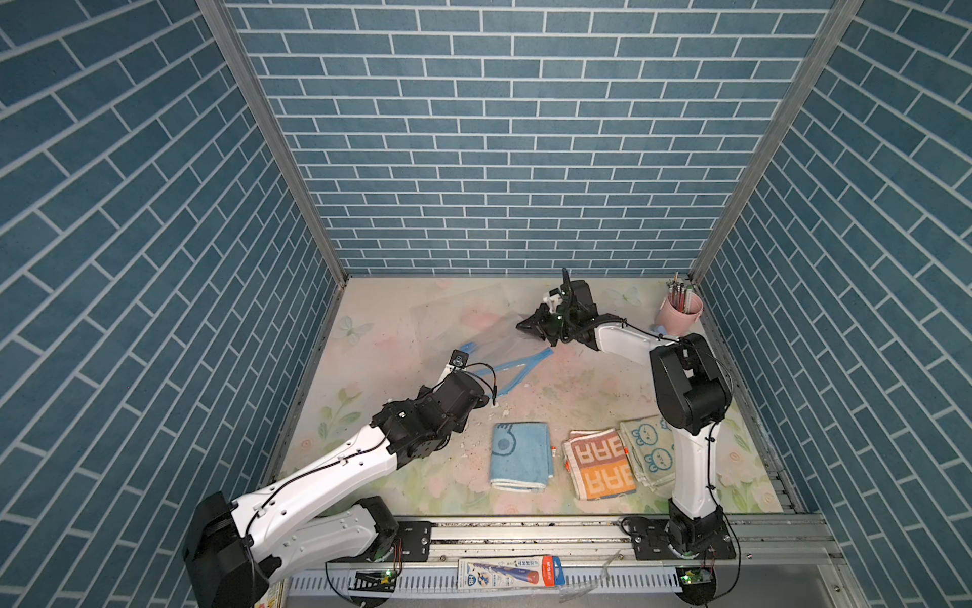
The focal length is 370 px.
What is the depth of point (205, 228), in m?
0.70
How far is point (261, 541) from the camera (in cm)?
40.2
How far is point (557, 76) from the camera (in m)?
0.81
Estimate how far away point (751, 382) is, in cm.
101.0
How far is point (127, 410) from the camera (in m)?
0.56
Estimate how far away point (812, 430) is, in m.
0.80
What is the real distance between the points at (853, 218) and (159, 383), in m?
1.27
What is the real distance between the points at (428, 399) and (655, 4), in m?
0.84
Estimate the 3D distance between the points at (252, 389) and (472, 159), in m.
0.75
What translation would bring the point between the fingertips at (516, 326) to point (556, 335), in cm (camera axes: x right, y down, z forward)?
9.2, 1.8, -8.8
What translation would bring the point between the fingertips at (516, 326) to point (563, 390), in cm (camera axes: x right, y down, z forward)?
12.3, 16.8, -0.2
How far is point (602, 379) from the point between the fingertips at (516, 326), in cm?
27.4
